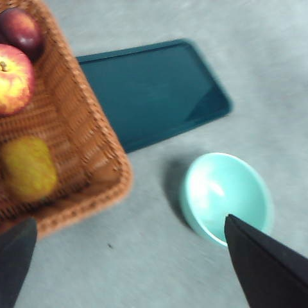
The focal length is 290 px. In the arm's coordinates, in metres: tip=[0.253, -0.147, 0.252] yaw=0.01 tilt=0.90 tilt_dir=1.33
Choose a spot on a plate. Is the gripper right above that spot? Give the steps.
Plate: at (153, 90)
Where the gripper would land: (70, 281)
Gap right in the image ≈ 0.100 m
Gap up in the image ≈ 0.278 m
Image right, in the arm's axes = (cos(yaw), sin(yaw)) = (cos(0.01), sin(0.01)) = (1.000, 0.010)
Image up, in the arm's axes = (-sin(yaw), cos(yaw)) = (-0.010, 1.000)
Move = gap right × image right + gap up × image up = 0.100 × (1.000, 0.010) + 0.278 × (-0.010, 1.000) = (0.097, 0.279) m
New position = tip + move = (0.253, -0.147) + (0.097, 0.279) = (0.350, 0.132) m
Length of the move = √(0.097² + 0.279²) = 0.295 m
Lined up (within 0.02 m)? 0.295 ≥ 0.02, so no
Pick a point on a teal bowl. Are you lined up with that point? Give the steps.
Teal bowl: at (226, 195)
Where the gripper would land: (70, 281)
Gap right in the image ≈ 0.213 m
Gap up in the image ≈ 0.120 m
Image right, in the arm's axes = (cos(yaw), sin(yaw)) = (cos(0.01), sin(0.01)) = (1.000, 0.010)
Image up, in the arm's axes = (-sin(yaw), cos(yaw)) = (-0.010, 1.000)
Move = gap right × image right + gap up × image up = 0.213 × (1.000, 0.010) + 0.120 × (-0.010, 1.000) = (0.212, 0.122) m
New position = tip + move = (0.253, -0.147) + (0.212, 0.122) = (0.465, -0.025) m
Length of the move = √(0.212² + 0.122²) = 0.245 m
Lined up (within 0.02 m)? 0.245 ≥ 0.02, so no
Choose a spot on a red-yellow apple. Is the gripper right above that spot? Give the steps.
Red-yellow apple: at (0, 78)
Where the gripper would land: (70, 281)
Gap right in the image ≈ -0.098 m
Gap up in the image ≈ 0.179 m
Image right, in the arm's axes = (cos(yaw), sin(yaw)) = (cos(0.01), sin(0.01)) = (1.000, 0.010)
Image up, in the arm's axes = (-sin(yaw), cos(yaw)) = (-0.010, 1.000)
Move = gap right × image right + gap up × image up = -0.098 × (1.000, 0.010) + 0.179 × (-0.010, 1.000) = (-0.100, 0.178) m
New position = tip + move = (0.253, -0.147) + (-0.100, 0.178) = (0.153, 0.031) m
Length of the move = √((-0.100)² + 0.178²) = 0.204 m
Lined up (within 0.02 m)? 0.204 ≥ 0.02, so no
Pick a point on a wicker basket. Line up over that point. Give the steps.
Wicker basket: at (94, 138)
Where the gripper would land: (70, 281)
Gap right in the image ≈ 0.007 m
Gap up in the image ≈ 0.149 m
Image right, in the arm's axes = (cos(yaw), sin(yaw)) = (cos(0.01), sin(0.01)) = (1.000, 0.010)
Image up, in the arm's axes = (-sin(yaw), cos(yaw)) = (-0.010, 1.000)
Move = gap right × image right + gap up × image up = 0.007 × (1.000, 0.010) + 0.149 × (-0.010, 1.000) = (0.006, 0.149) m
New position = tip + move = (0.253, -0.147) + (0.006, 0.149) = (0.259, 0.002) m
Length of the move = √(0.006² + 0.149²) = 0.149 m
Already lined up (within 0.02 m)? 0.149 ≥ 0.02, so no
